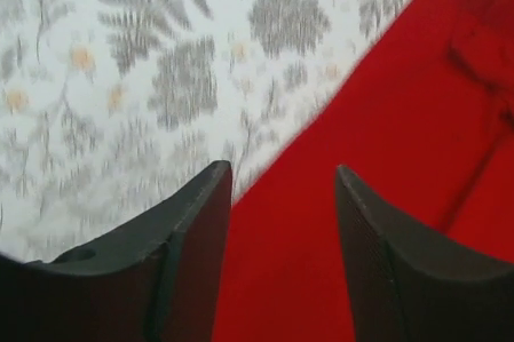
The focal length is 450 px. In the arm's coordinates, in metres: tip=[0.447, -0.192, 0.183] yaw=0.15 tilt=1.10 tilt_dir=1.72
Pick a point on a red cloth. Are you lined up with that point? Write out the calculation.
Red cloth: pixel (506, 92)
Where the gripper would land if lowered straight down: (278, 196)
Offset right in the image ≈ 0.160 m
Offset up in the image ≈ 0.073 m
Image right, in the arm's axes = (cos(yaw), sin(yaw)) = (cos(0.15), sin(0.15)) = (0.989, 0.149)
Image up, in the arm's axes = (-sin(yaw), cos(yaw)) = (-0.149, 0.989)
Move = offset right × image right + offset up × image up = 0.160 × (0.989, 0.149) + 0.073 × (-0.149, 0.989) = (0.147, 0.096) m
Goal = tip + move = (0.447, -0.192) + (0.147, 0.096) = (0.594, -0.096) m
Distance to move = √(0.147² + 0.096²) = 0.176 m
Lined up (within 0.02 m)? 0.176 ≥ 0.02, so no
